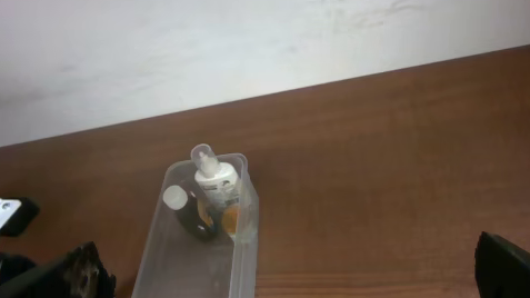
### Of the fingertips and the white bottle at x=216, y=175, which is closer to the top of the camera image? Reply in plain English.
The white bottle at x=216, y=175 is closer to the top edge than the fingertips.

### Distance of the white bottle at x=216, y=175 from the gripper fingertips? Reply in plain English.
The straight-line distance between the gripper tips and the white bottle at x=216, y=175 is 0.440 metres.

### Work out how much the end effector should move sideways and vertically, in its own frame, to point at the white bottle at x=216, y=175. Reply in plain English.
The sideways and vertical offset from the gripper's axis to the white bottle at x=216, y=175 is 0.086 metres to the left and 0.208 metres down.

